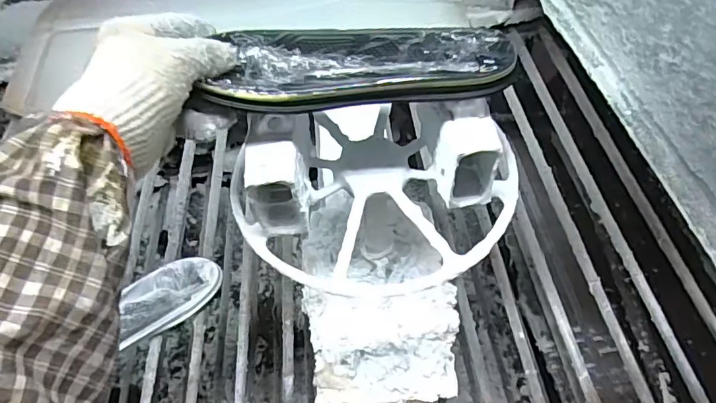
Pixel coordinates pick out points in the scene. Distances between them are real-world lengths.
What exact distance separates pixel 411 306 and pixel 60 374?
1.340ft

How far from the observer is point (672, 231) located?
2.486ft

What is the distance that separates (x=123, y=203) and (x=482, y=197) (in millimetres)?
308

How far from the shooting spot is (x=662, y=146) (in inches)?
25.57

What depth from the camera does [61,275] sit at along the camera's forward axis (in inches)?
10.25

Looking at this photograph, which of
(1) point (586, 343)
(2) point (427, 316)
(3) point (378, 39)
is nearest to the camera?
(3) point (378, 39)

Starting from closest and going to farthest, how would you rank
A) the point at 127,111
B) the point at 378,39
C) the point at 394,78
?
the point at 127,111 < the point at 394,78 < the point at 378,39

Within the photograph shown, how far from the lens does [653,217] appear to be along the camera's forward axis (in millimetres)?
785

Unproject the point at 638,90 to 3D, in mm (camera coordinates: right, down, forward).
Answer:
(387, -154, 689)

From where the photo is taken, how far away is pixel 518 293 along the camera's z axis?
3.749ft

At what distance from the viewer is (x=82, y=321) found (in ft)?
0.857

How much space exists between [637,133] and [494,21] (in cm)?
55.3

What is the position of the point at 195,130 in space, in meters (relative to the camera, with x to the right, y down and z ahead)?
(-0.123, -0.054, 0.376)

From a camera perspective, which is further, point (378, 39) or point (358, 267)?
point (358, 267)

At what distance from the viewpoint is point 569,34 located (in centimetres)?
82.1

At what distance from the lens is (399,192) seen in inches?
18.86

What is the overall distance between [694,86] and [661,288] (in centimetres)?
47.3

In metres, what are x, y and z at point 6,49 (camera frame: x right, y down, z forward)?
(-0.838, -0.362, 1.191)

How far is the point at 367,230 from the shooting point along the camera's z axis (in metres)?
0.610

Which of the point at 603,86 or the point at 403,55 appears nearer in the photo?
the point at 403,55

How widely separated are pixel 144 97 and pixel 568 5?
2.538 ft

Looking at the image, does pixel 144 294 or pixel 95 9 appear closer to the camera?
pixel 144 294

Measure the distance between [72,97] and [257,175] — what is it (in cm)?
14.5
